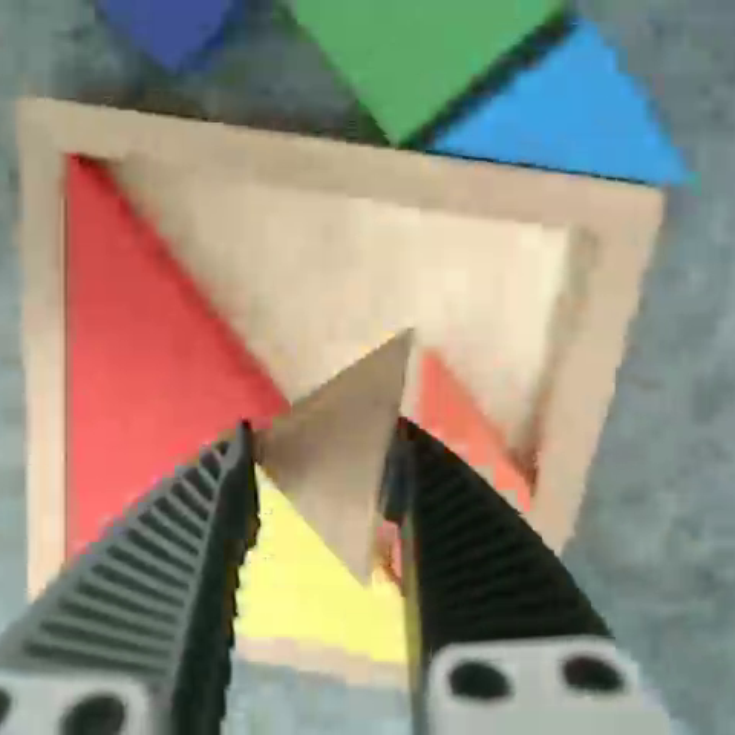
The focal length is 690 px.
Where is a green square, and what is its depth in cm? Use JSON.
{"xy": [414, 45], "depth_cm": 11.9}
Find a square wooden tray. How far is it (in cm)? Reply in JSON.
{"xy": [39, 308], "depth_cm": 14.6}
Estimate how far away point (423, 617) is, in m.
0.085
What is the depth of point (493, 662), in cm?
7.5
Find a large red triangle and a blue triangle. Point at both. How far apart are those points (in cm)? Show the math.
Large red triangle: at (149, 368), depth: about 14.6 cm
Blue triangle: at (562, 114), depth: about 12.0 cm
Difference in the image plane: about 9.0 cm
Depth difference = 14.6 - 12.0 = 2.6 cm
Distance = sqrt(difference in the image plane^2 + depth difference^2) = sqrt(9.0^2 + 2.6^2) = 9.4 cm
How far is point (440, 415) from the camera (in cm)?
14.5
